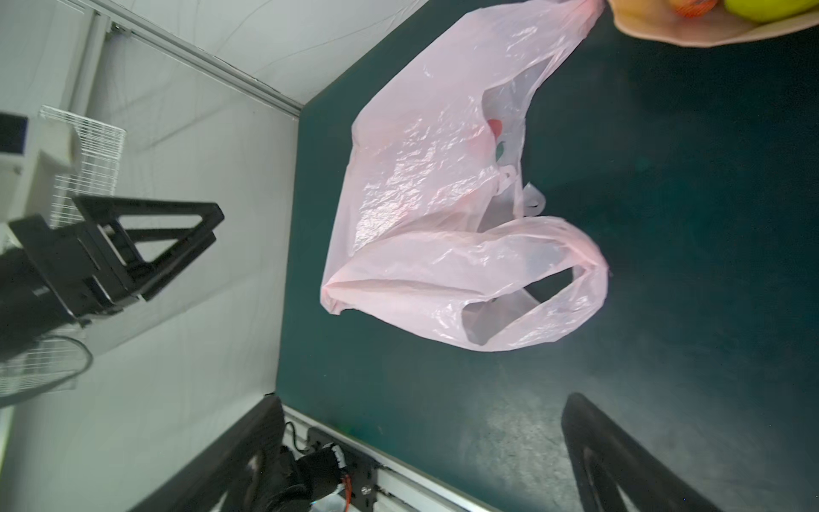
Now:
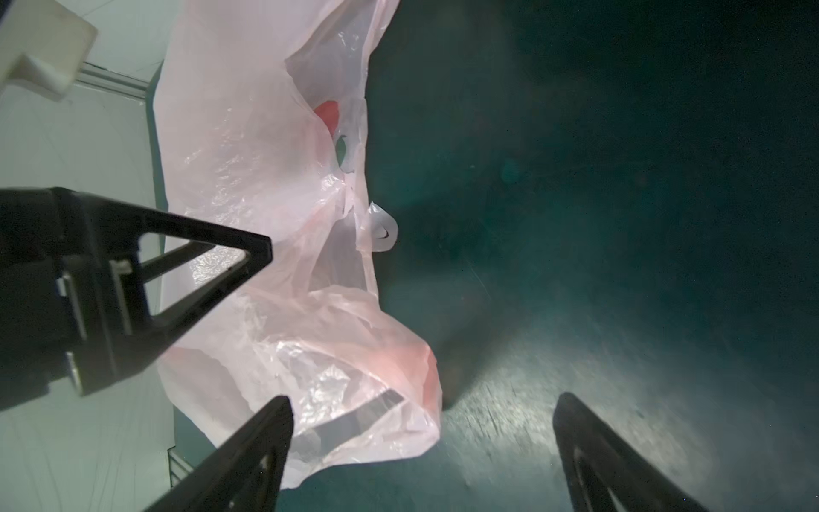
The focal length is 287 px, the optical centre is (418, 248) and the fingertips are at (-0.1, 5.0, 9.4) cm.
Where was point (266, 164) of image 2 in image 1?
[438, 157]
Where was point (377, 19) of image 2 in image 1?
[546, 71]
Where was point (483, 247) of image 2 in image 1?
[617, 211]
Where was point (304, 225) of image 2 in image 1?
[458, 201]
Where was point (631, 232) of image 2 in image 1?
[733, 198]
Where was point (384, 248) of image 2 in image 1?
[534, 214]
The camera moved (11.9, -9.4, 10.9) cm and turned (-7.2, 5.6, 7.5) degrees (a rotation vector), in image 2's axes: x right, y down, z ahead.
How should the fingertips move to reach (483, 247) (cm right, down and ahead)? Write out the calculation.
Same point in image 1: (617, 211)
Lens distortion: small
Corrected for the turn = (617, 211) rotated by (7.2, -5.6, -7.5) degrees = (575, 154)
Shift in y = 154 - 247 = -93 px
Pixels from centre = 154 - 248 = -94 px
Depth = (focal length * move down - pixels from centre * move ahead) / shift = (287 * (-9.4) - (-94) * 10.9) / (-93) = (-2697.8 - (-1024.6)) / (-93) = -1673.2 / (-93) = 18.0 cm
Right of the camera = (x - centre x) * depth / focal length = (483 - 418) * 18.0 / 287 = 4.1 cm
Down from the camera = (y - centre y) * depth / focal length = (247 - 248) * 18.0 / 287 = -0.1 cm
Offset = (right, down, depth) - fingertips = (4.1, -0.1, 18.0) - (-0.1, 5.0, 9.4) = (4.2, -5.1, 8.6) cm
Between the fingers? no
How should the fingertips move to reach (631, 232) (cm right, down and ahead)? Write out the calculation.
Same point in image 1: (733, 198)
Lens distortion: small
Corrected for the turn = (733, 198) rotated by (7.2, -5.6, -7.5) degrees = (676, 129)
Shift in y = 129 - 232 = -103 px
Pixels from centre = 129 - 248 = -119 px
Depth = (focal length * move down - pixels from centre * move ahead) / shift = (287 * (-9.4) - (-119) * 10.9) / (-103) = (-2697.8 - (-1297.1)) / (-103) = -1400.7 / (-103) = 13.6 cm
Right of the camera = (x - centre x) * depth / focal length = (631 - 418) * 13.6 / 287 = 10.1 cm
Down from the camera = (y - centre y) * depth / focal length = (232 - 248) * 13.6 / 287 = -0.8 cm
Offset = (right, down, depth) - fingertips = (10.1, -0.8, 13.6) - (-0.1, 5.0, 9.4) = (10.2, -5.8, 4.2) cm
Between the fingers? no
